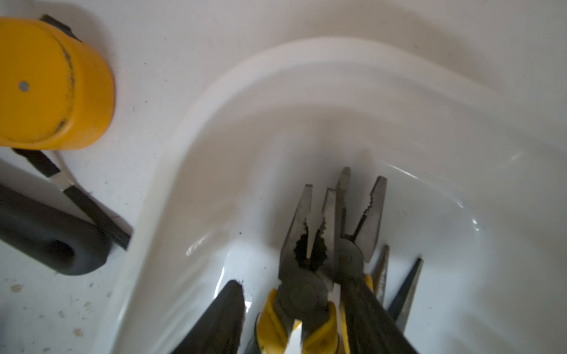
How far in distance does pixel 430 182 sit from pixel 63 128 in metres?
0.192

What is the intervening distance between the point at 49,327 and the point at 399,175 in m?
0.224

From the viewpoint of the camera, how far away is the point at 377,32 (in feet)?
0.377

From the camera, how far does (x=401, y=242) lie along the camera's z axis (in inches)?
4.74

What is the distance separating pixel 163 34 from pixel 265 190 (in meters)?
0.100

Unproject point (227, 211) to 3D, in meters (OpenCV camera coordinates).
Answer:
(-0.033, 0.019, 0.124)

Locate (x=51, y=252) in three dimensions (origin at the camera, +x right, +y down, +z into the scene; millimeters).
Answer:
(-126, 38, 118)

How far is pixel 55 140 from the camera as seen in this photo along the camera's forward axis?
106 millimetres

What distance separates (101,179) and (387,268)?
0.173 m

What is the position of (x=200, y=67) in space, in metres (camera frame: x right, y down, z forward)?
(-0.047, -0.057, 0.118)

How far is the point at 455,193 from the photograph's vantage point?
0.386ft

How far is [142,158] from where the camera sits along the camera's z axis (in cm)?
12.3

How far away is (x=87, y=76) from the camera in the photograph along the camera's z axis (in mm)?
104

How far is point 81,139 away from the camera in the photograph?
0.368 ft

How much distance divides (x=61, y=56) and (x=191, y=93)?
0.057 meters

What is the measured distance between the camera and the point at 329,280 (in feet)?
0.307

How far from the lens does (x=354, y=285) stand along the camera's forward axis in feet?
0.281

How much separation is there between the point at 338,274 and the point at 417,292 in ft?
0.211
